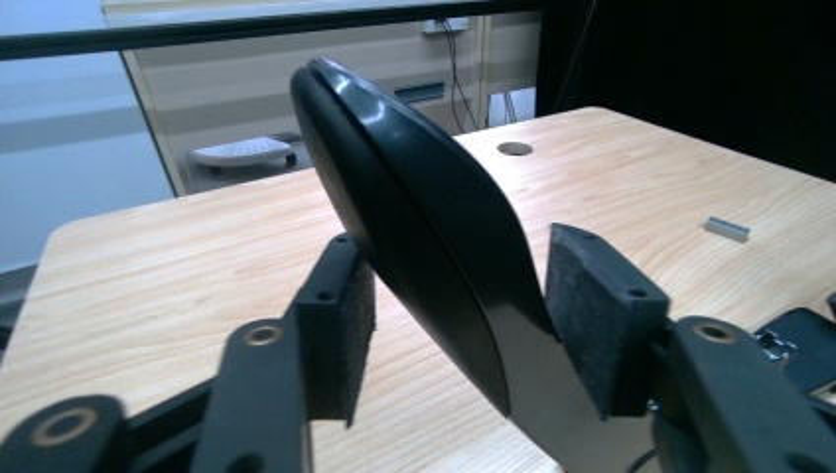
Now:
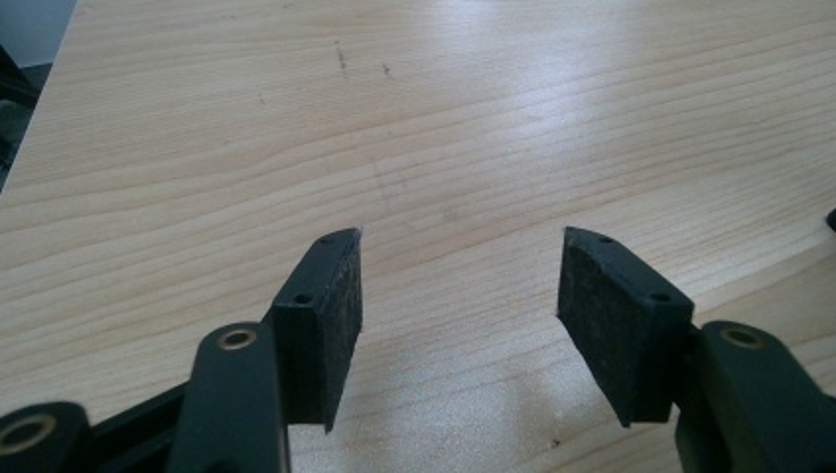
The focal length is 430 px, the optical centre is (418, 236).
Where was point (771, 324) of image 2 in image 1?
out of view
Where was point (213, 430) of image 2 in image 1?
on the gripper
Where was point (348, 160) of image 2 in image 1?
hidden
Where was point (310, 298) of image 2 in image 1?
on the gripper
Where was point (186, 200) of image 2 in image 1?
out of view
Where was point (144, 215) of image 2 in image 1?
out of view
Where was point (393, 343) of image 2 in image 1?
out of view
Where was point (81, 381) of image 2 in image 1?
out of view
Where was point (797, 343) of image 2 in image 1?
out of view
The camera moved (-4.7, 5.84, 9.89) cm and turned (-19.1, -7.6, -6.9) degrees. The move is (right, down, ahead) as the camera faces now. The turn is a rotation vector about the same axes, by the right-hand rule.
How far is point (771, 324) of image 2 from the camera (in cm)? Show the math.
Match in image 1: out of view, so can't triangulate
Depth by eye: about 13.1 cm
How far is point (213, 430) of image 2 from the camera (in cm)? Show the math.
Match in image 1: it moves with the camera, so can't triangulate
Depth by eye: about 5.0 cm
